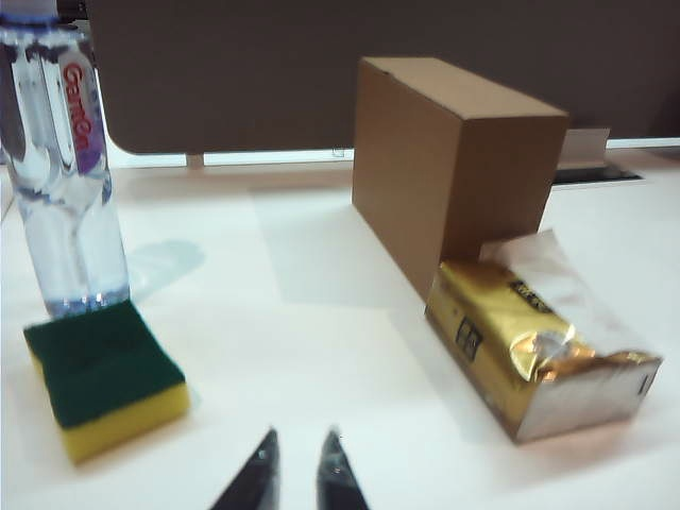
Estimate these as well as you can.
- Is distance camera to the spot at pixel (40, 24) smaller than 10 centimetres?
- No.
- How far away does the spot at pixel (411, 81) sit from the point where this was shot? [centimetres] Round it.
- Close to 43 centimetres.
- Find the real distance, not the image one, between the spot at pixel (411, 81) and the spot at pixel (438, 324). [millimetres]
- They're about 215 millimetres apart.
